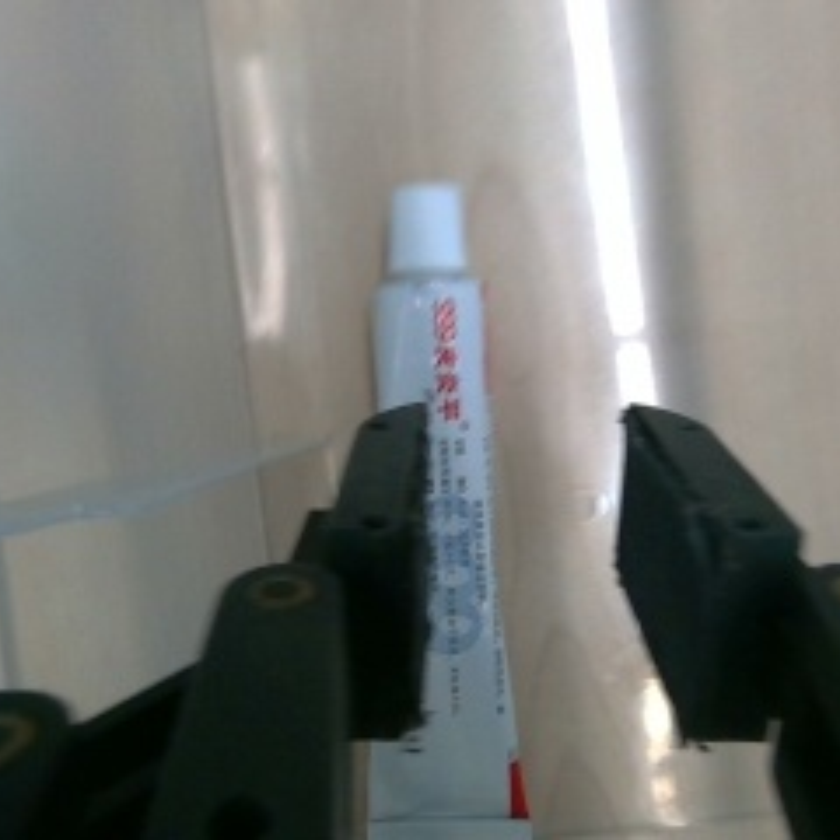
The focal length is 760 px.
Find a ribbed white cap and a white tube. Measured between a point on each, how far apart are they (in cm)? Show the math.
Ribbed white cap: pixel (428, 243), depth ≈ 15.1 cm
White tube: pixel (442, 778), depth ≈ 9.3 cm
Difference in the image plane ≈ 7.9 cm
Depth difference = 15.1 - 9.3 = 5.8 cm
Total distance = sqrt(difference in the image plane^2 + depth difference^2) = sqrt(7.9^2 + 5.8^2) = 9.8 cm
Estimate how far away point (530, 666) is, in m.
0.164
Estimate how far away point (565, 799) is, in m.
0.165
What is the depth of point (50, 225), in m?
0.159
